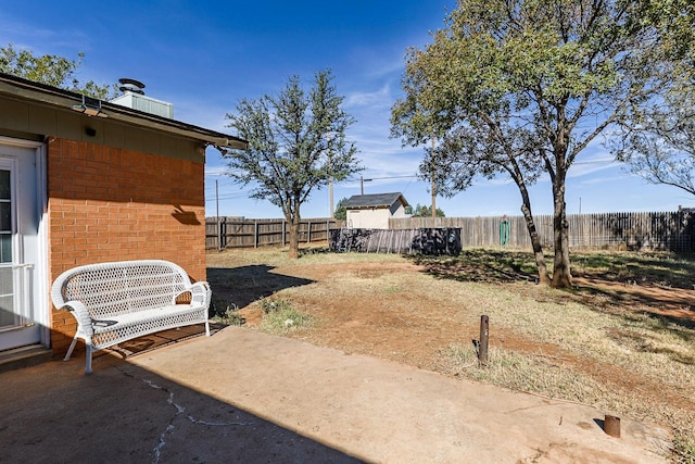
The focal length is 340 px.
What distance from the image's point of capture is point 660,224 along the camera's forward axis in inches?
653

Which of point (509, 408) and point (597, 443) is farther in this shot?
point (509, 408)

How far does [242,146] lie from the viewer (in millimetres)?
5527

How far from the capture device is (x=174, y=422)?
7.98ft

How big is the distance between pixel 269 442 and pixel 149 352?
2360mm

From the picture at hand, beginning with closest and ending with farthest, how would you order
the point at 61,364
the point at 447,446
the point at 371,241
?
the point at 447,446, the point at 61,364, the point at 371,241

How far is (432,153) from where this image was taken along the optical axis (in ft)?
33.3

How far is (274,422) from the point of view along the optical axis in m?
2.44

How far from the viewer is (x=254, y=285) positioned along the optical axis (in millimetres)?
8734

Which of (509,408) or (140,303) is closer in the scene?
(509,408)

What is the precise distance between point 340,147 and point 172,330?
38.7ft

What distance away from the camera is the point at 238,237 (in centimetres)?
1895

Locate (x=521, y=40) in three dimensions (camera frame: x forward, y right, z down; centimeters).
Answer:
(627, 322, -353)

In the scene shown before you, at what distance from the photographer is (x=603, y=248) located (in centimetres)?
1747

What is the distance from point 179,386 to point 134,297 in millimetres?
1725

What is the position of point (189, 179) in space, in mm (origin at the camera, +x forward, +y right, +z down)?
(5133, -2389, -788)

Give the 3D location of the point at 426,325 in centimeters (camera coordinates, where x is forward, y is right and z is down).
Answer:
(527, 122, 145)

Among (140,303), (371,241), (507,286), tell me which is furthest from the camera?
(371,241)

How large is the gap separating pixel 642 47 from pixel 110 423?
9918 mm

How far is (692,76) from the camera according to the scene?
18.2ft

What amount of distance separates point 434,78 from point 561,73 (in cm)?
260

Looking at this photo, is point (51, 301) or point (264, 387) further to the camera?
point (51, 301)

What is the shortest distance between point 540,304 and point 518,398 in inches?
176
